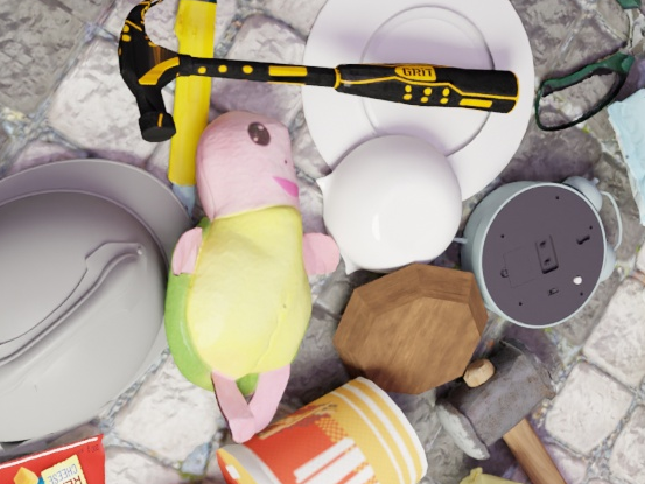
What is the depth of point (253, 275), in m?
0.727
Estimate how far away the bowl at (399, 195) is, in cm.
84.2
